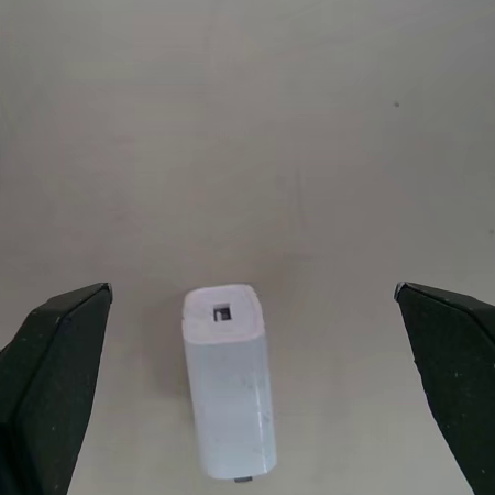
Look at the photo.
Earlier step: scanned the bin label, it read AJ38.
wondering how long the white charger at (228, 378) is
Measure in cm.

5.8 centimetres

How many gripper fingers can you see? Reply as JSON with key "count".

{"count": 2}

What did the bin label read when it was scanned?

It read AJ38

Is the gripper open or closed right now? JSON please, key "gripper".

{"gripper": "open"}

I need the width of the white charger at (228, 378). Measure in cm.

2.3 centimetres

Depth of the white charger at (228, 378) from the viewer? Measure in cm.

12.0 centimetres

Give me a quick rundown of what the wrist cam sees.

A white, rounded rectangular block with a small dark square opening near its top end is on a plain, light greyish surface. Two black gripper fingers come in from the left and right edges, with the block between them but not gripped.

